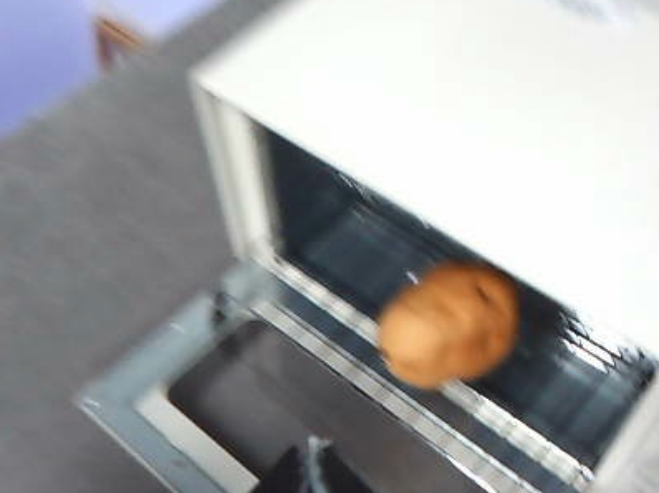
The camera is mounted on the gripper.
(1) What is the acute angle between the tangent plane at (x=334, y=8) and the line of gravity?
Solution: Around 87 deg.
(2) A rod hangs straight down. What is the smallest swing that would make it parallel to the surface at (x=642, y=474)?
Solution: Around 0 deg.
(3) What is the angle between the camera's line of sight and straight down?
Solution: Around 38 deg.
